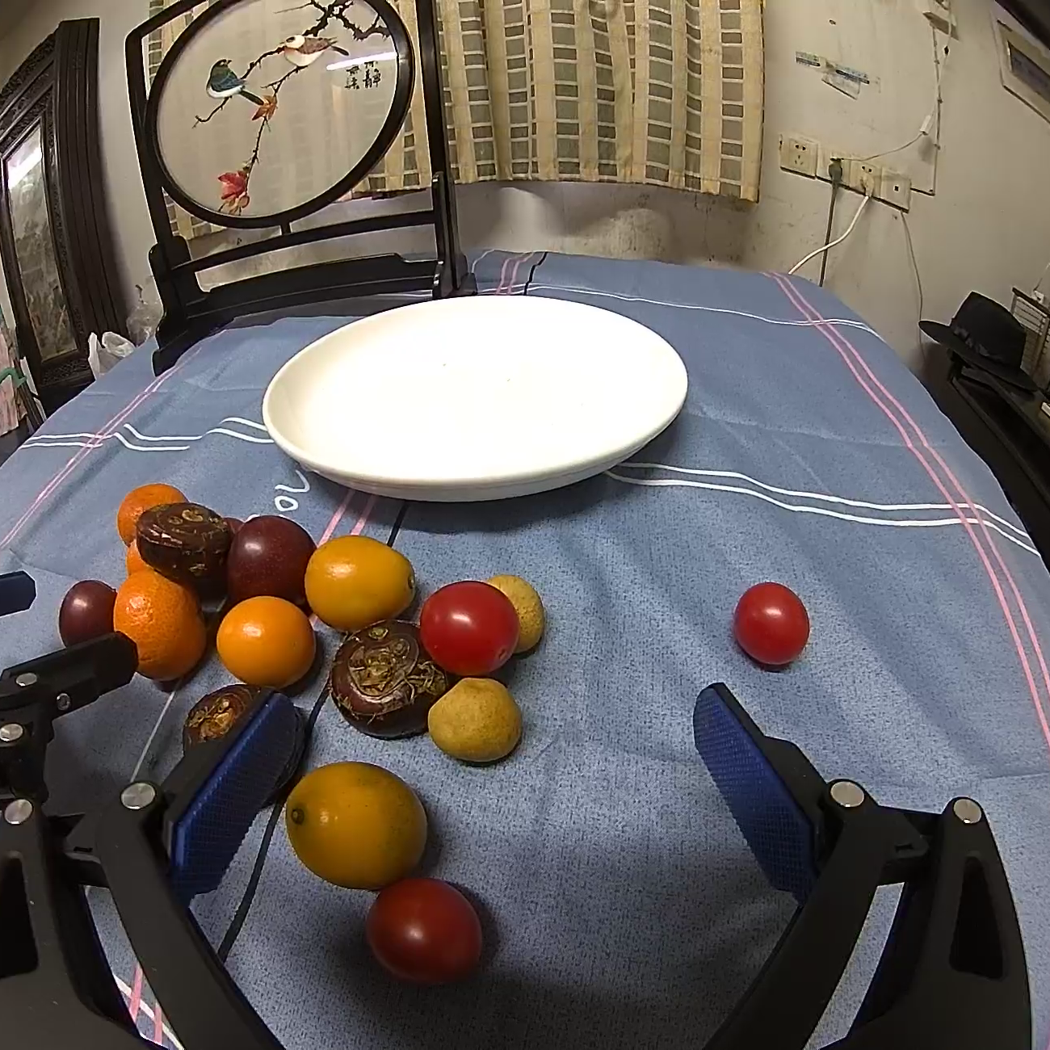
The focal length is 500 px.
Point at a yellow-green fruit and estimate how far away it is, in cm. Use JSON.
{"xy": [473, 724], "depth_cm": 13.8}
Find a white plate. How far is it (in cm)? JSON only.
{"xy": [473, 395], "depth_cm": 31.0}
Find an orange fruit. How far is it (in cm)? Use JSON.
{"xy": [266, 636], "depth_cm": 15.7}
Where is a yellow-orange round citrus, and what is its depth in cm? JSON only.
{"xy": [136, 497], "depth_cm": 21.6}
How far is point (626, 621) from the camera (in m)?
0.186
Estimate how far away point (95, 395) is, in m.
0.420
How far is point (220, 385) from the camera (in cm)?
37.8
